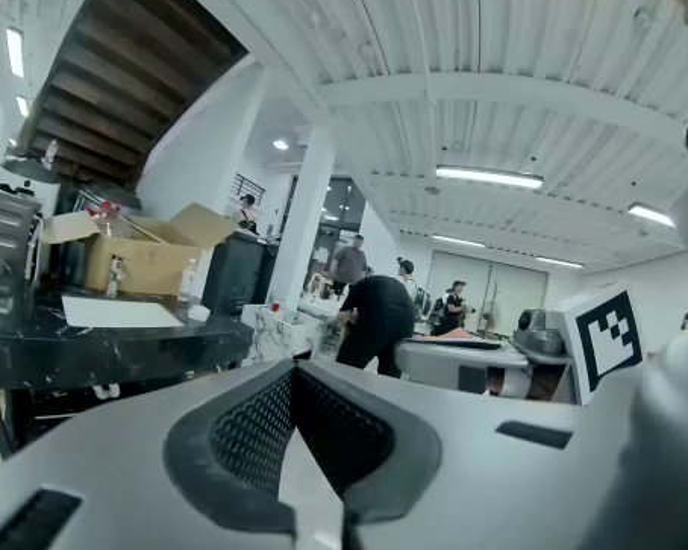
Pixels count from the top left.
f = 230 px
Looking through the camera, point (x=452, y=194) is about 3.41 meters away.
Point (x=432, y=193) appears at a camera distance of 2.91 meters.
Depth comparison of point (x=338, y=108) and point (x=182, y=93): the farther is point (x=338, y=108).
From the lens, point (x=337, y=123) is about 2.15 meters away.
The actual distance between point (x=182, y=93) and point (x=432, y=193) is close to 3.06 meters.
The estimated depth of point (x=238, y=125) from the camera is 1.35 meters.
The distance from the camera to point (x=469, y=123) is 1.90 meters.
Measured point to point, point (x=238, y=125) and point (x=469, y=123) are 2.14 meters apart.
